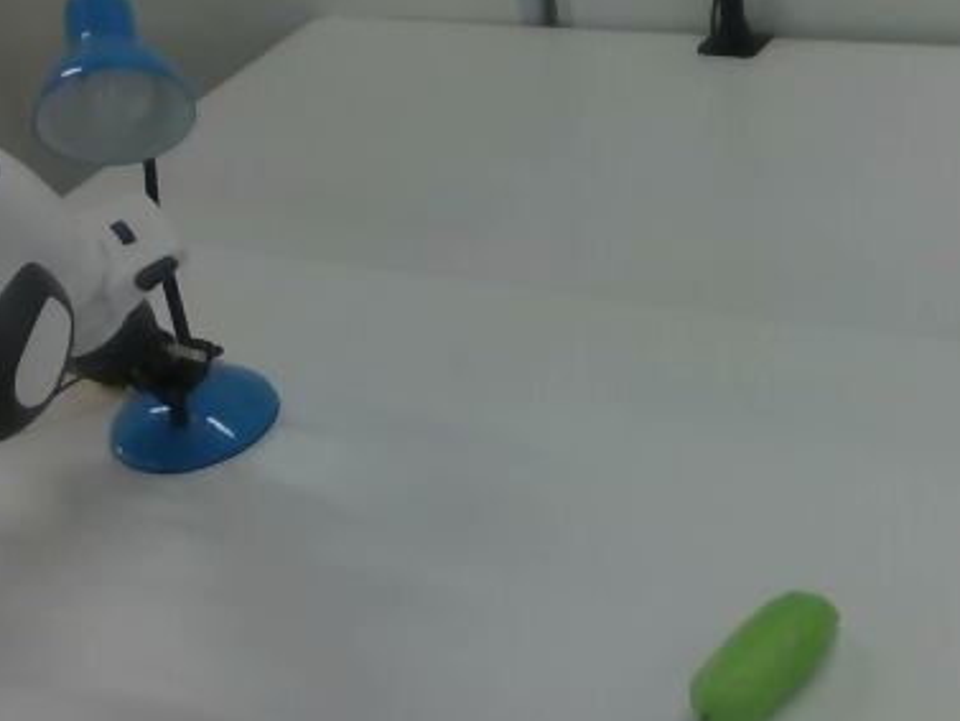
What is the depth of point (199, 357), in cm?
116.7
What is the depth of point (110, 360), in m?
1.11
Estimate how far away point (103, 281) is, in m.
1.05
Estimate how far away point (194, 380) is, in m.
1.18
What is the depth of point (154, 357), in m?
1.15
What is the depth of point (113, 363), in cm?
111.1
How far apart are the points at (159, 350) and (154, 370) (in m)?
0.04
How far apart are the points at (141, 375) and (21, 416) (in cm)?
20.7
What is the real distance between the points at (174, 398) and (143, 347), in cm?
11.9
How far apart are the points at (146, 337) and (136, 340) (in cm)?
1.3
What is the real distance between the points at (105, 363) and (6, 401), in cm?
16.6
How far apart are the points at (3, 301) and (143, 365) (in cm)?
22.2
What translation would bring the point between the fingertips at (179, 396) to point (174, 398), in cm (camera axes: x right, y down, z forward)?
0.2, 0.1, -2.5
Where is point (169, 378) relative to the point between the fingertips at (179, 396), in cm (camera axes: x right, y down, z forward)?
0.4, -1.5, -5.1
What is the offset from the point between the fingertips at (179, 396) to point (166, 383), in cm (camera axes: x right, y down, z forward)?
0.4, -1.1, -5.7
